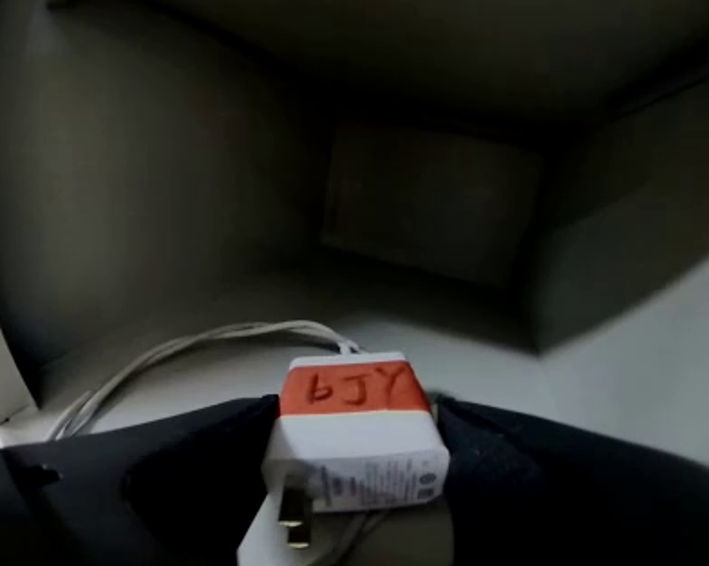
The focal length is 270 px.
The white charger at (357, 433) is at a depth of 8.0 centimetres.
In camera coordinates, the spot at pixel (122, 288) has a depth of 14.6 centimetres.
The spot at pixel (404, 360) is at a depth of 11.5 centimetres.
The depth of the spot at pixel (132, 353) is 13.8 centimetres.
